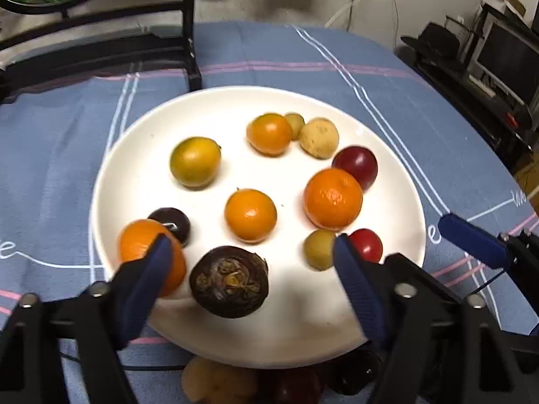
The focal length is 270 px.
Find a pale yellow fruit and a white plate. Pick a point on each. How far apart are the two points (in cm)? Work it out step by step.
Pale yellow fruit: at (320, 134), depth ≈ 23.5 cm
White plate: at (306, 322), depth ≈ 14.6 cm
Gap in the image plane ≈ 13.1 cm
Depth gap = 23.5 − 14.6 = 8.9 cm
Total distance = √(gap in the image plane² + depth gap²) = √(13.1² + 8.9²) = 15.8 cm
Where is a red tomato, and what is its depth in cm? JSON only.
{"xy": [368, 244], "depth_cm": 16.3}
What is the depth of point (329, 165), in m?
0.25
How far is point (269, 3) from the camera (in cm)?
88.8
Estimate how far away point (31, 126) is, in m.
0.25
